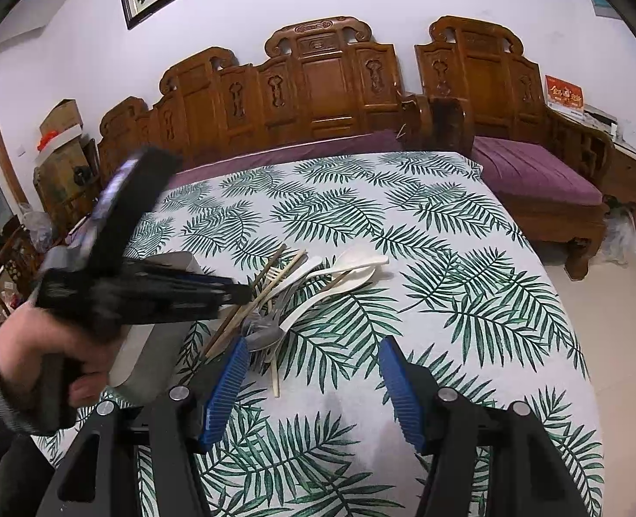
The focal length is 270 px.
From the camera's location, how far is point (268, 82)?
1131 millimetres

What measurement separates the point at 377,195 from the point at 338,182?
105 millimetres

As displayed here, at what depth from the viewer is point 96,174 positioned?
1.500m

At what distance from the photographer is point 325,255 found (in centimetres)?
35.9

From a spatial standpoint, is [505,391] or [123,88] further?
[123,88]

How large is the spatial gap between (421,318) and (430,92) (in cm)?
123.4

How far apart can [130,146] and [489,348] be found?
6.818ft

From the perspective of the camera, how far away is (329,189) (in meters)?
0.518

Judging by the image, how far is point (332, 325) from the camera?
0.272 meters

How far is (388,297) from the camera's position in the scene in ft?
0.941

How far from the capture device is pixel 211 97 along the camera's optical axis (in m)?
1.200

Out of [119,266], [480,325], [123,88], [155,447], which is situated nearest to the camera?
[155,447]

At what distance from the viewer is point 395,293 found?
289mm

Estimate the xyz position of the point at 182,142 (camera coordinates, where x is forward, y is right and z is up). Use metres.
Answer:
(1.355, -0.808, 0.708)

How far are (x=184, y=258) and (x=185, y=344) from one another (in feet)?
0.410

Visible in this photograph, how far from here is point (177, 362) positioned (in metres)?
0.263

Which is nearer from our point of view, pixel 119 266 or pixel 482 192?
pixel 119 266

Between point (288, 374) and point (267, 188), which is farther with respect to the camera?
point (267, 188)

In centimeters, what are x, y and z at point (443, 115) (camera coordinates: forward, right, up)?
(71.1, 40.6, 47.2)

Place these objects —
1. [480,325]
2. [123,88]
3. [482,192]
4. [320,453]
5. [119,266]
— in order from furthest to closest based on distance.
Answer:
[123,88] → [482,192] → [480,325] → [320,453] → [119,266]

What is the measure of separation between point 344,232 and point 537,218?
2.483 ft

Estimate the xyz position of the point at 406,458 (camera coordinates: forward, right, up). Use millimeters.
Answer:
(156, 70, -153)

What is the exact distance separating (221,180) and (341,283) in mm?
557
